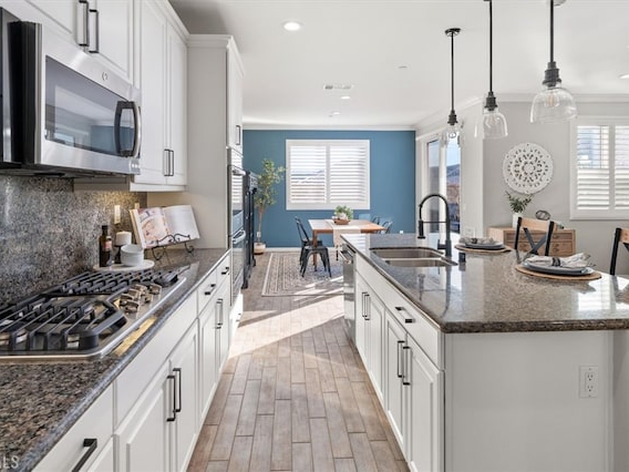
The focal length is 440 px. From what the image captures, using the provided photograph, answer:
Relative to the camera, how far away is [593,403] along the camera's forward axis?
4.84 ft

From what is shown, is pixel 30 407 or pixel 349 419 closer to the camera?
pixel 30 407

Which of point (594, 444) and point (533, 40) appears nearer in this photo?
point (594, 444)

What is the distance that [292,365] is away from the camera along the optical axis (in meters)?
3.32

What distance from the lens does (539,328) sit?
1408 mm

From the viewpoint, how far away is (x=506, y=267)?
2379 millimetres

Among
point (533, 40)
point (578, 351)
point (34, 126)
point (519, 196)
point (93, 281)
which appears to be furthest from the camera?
point (519, 196)

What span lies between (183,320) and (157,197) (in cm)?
175

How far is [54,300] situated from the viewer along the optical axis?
5.25ft

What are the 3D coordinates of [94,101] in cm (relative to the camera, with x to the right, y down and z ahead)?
(-79, -49, 158)

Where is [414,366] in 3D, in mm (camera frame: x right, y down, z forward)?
(391, 509, 1735)

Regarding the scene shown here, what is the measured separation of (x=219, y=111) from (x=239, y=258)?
4.55 feet

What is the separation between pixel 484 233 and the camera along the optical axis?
6.50 m

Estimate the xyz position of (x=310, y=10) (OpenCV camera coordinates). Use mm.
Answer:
(-30, -1669, 3268)

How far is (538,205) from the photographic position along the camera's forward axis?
6474 millimetres

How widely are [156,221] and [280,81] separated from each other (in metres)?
3.24

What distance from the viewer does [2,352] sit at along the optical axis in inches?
42.9

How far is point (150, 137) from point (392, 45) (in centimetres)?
267

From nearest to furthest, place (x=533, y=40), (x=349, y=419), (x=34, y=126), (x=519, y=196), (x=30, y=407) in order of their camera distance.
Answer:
(x=30, y=407)
(x=34, y=126)
(x=349, y=419)
(x=533, y=40)
(x=519, y=196)

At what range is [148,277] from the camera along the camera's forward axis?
200 cm

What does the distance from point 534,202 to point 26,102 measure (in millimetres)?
6623

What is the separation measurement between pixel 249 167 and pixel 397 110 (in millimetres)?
3428

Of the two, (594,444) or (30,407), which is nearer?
(30,407)
